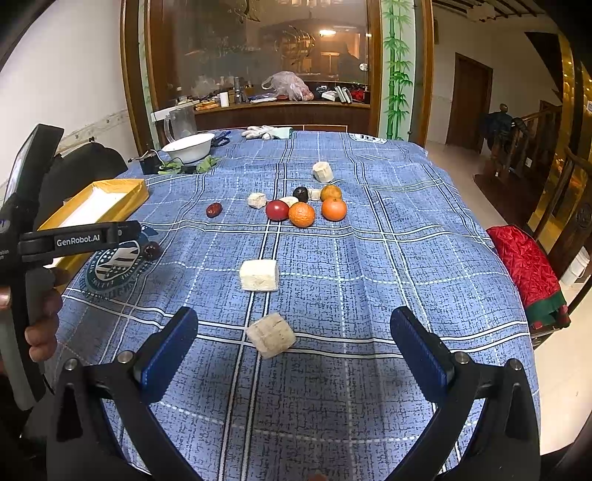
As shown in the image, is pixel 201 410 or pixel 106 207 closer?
pixel 201 410

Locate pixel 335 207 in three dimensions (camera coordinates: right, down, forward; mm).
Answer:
(57, -50, 297)

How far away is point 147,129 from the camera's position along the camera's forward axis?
1.203m

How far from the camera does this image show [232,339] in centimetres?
17.7

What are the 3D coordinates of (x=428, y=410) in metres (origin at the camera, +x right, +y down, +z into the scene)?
(0.103, 0.127, 0.116)

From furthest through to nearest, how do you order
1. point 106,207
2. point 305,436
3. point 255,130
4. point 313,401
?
point 255,130 > point 106,207 > point 313,401 > point 305,436

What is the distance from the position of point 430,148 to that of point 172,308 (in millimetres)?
4091

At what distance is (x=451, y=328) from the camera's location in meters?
0.169

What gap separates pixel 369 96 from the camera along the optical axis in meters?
0.840

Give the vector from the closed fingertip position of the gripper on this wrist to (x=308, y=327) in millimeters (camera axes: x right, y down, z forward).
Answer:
(12, 35, 58)

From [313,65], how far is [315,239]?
1.069 metres

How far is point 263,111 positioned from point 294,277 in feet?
3.117

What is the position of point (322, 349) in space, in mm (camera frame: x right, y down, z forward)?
(24, 85, 171)

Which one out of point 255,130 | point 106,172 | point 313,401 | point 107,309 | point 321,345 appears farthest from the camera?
point 106,172

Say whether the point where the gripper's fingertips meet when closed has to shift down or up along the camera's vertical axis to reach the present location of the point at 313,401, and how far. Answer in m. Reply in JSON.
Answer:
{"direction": "down", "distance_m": 0.077}

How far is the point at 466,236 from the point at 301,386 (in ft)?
0.950

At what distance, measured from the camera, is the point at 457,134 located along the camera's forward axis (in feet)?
10.154

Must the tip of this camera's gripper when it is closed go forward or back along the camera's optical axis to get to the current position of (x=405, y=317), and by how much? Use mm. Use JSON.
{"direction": "back", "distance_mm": 40}

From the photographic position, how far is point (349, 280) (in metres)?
0.228

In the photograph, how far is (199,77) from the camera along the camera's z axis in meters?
1.026

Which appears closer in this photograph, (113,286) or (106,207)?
(113,286)

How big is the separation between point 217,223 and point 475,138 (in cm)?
490.6

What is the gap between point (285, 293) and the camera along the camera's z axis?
217mm

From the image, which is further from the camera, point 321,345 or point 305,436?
point 321,345

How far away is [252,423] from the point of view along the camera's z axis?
0.398 feet

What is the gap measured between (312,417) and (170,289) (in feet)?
0.626

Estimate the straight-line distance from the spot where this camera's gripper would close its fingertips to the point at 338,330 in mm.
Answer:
77
